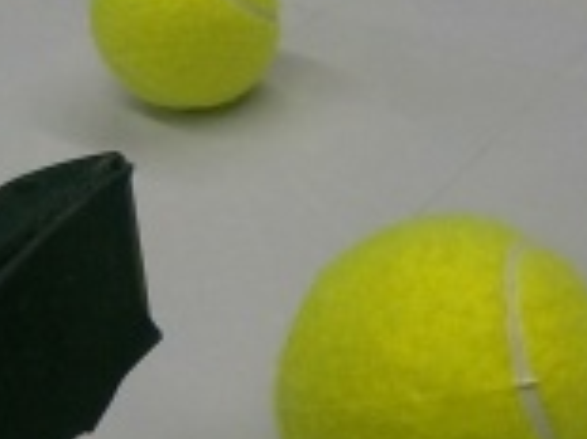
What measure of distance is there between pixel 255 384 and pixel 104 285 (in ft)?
0.424

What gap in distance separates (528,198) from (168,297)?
0.113 metres

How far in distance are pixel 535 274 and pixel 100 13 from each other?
0.202 meters

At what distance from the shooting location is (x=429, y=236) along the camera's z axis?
148mm

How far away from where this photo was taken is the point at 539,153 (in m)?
0.278

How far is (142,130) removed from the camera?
0.311m

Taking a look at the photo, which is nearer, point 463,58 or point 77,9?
point 463,58

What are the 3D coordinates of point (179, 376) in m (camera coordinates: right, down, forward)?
(-0.026, 0.038, 0.215)

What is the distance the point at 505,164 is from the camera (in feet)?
0.899

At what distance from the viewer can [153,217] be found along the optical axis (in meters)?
0.269

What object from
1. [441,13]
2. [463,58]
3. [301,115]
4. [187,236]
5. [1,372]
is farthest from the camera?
[441,13]

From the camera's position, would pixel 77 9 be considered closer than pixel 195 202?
No

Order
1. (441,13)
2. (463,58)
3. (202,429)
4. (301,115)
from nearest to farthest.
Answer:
(202,429)
(301,115)
(463,58)
(441,13)

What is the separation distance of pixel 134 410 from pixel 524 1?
27.3 centimetres

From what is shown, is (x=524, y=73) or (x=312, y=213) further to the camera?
(x=524, y=73)

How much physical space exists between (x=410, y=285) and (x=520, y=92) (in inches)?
7.69

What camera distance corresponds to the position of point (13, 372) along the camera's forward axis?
0.074 m

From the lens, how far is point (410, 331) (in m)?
0.134

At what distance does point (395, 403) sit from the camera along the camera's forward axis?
0.431 ft

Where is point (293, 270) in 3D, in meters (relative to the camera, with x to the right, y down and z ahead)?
(0.001, 0.014, 0.243)

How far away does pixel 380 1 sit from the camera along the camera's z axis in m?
0.392

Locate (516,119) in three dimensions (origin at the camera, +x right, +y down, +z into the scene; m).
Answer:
(0.083, -0.037, 0.297)
